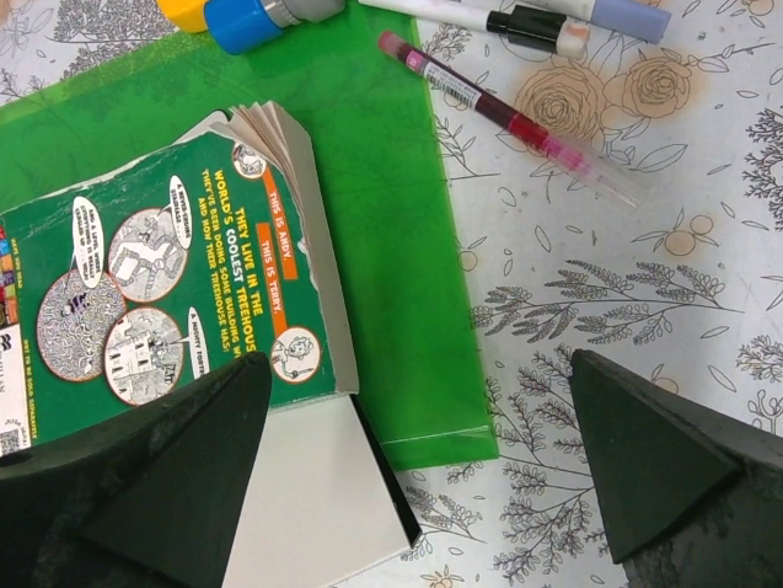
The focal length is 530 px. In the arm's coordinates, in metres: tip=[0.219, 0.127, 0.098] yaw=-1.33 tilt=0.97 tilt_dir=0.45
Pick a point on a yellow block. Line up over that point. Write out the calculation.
Yellow block: at (187, 22)
Spot straight below the gripper: (482, 351)
Offset right in the picture ≈ -0.151 m
Offset up in the picture ≈ 0.172 m
Picture right, in the arm's axes = (cos(yaw), sin(yaw)) = (cos(-1.33), sin(-1.33)) = (0.238, -0.971)
Picture up, in the arm's axes = (-sin(yaw), cos(yaw)) = (0.971, 0.238)
Move = offset right × picture right + offset up × picture up = -0.151 × (0.238, -0.971) + 0.172 × (0.971, 0.238) = (0.131, 0.188) m
Goal = tip + move = (0.219, 0.127) + (0.131, 0.188) = (0.350, 0.315) m
Length of the move = √(0.131² + 0.188²) = 0.229 m
Lined up before the move (within 0.02 m)? 0.229 ≥ 0.02, so no
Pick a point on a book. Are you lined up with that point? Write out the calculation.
Book: at (154, 273)
Spot straight below the gripper: (482, 351)
Offset right in the picture ≈ -0.145 m
Offset up in the picture ≈ 0.037 m
Picture right, in the arm's axes = (cos(yaw), sin(yaw)) = (cos(-1.33), sin(-1.33)) = (0.238, -0.971)
Picture up, in the arm's axes = (-sin(yaw), cos(yaw)) = (0.971, 0.238)
Move = offset right × picture right + offset up × picture up = -0.145 × (0.238, -0.971) + 0.037 × (0.971, 0.238) = (0.001, 0.150) m
Goal = tip + move = (0.219, 0.127) + (0.001, 0.150) = (0.220, 0.277) m
Length of the move = √(0.001² + 0.150²) = 0.150 m
Lined up (within 0.02 m)? 0.150 ≥ 0.02, so no
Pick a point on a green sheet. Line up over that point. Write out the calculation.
Green sheet: at (66, 133)
Spot straight below the gripper: (482, 351)
Offset right in the picture ≈ -0.248 m
Offset up in the picture ≈ 0.128 m
Picture right, in the arm's axes = (cos(yaw), sin(yaw)) = (cos(-1.33), sin(-1.33)) = (0.238, -0.971)
Picture up, in the arm's axes = (-sin(yaw), cos(yaw)) = (0.971, 0.238)
Move = offset right × picture right + offset up × picture up = -0.248 × (0.238, -0.971) + 0.128 × (0.971, 0.238) = (0.065, 0.271) m
Goal = tip + move = (0.219, 0.127) + (0.065, 0.271) = (0.284, 0.398) m
Length of the move = √(0.065² + 0.271²) = 0.279 m
Lined up before the move (within 0.02 m)? 0.279 ≥ 0.02, so no
